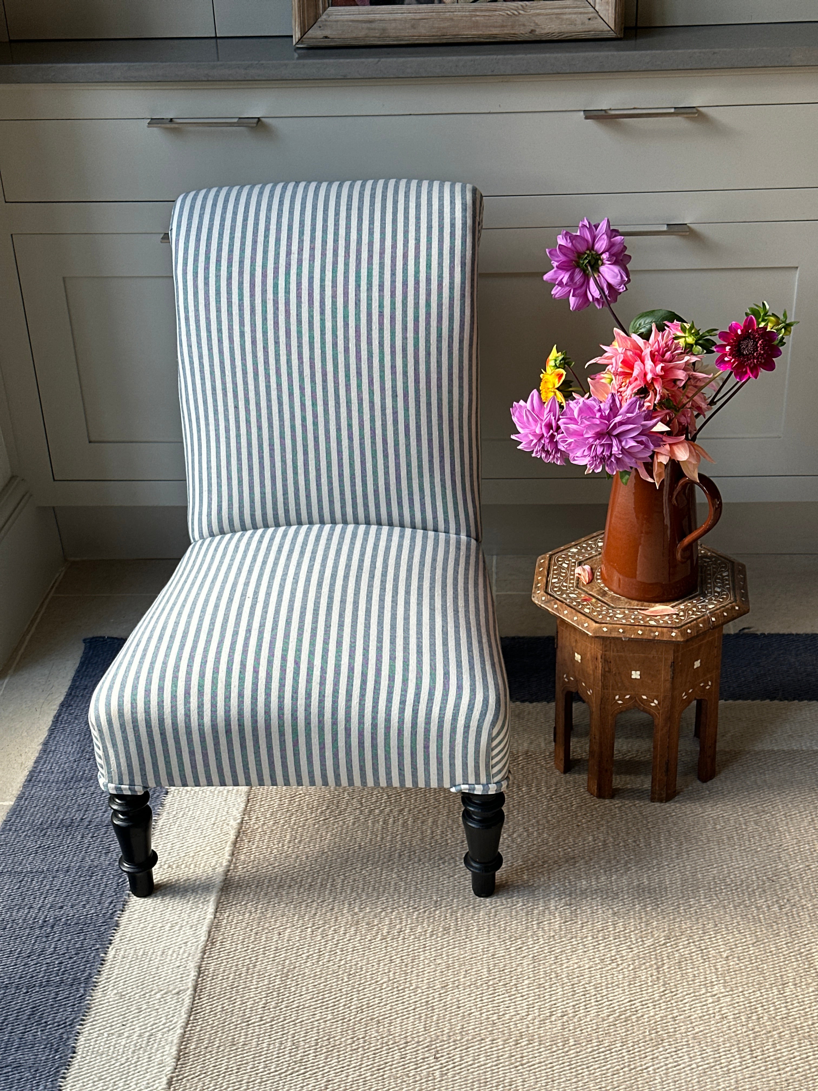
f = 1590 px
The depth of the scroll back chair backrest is 2.39 metres.
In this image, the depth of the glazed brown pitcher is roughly 2.27 metres.
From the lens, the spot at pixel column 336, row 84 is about 2.59 metres away.
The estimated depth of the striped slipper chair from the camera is 2.45 metres.
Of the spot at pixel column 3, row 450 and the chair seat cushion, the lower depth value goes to the chair seat cushion.
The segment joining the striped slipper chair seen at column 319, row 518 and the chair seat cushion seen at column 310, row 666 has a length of 0.37 metres.
